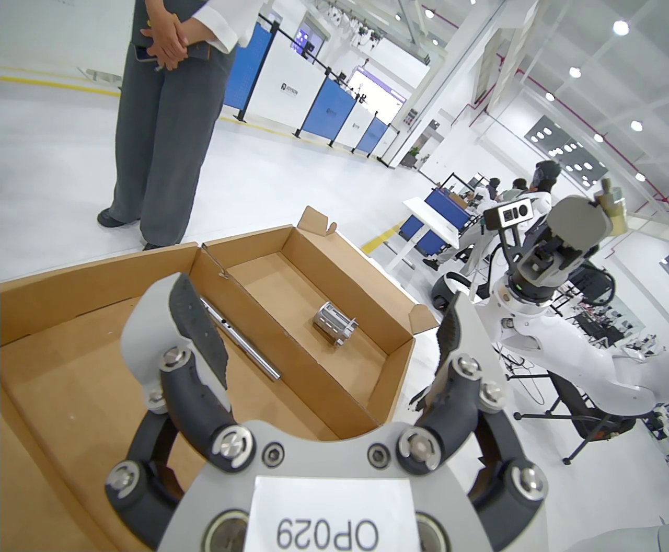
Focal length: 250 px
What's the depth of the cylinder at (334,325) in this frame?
0.40 metres.
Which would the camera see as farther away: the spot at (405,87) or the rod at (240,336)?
The spot at (405,87).
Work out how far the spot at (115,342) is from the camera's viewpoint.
0.24 metres.
